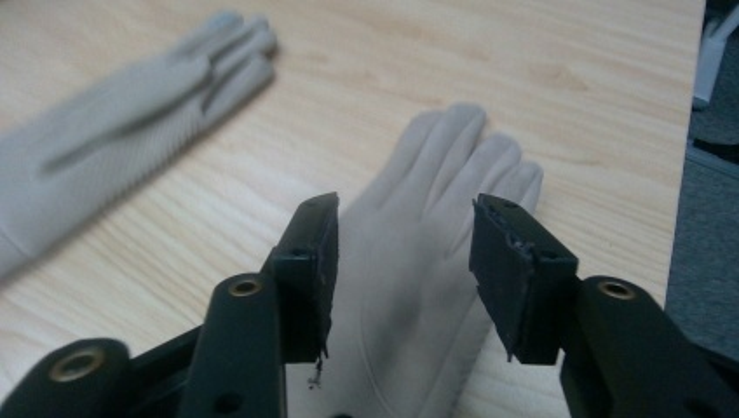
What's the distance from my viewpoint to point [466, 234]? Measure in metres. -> ~0.178m
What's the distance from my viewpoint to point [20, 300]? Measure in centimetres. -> ~16.7cm
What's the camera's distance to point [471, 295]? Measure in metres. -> ~0.162m
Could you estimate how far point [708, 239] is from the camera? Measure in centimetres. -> ~87.8cm
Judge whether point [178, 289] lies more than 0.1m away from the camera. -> yes
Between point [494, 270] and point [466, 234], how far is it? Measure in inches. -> ~3.7in
